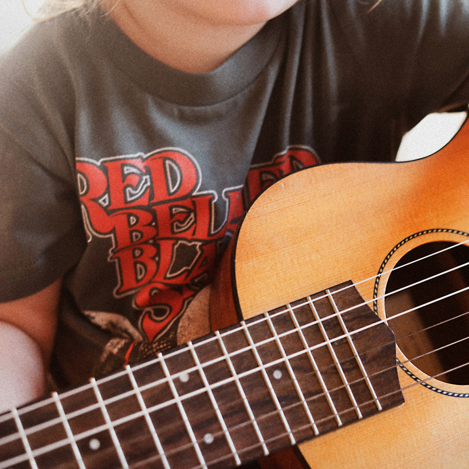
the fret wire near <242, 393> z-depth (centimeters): 21
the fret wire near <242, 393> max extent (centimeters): 5
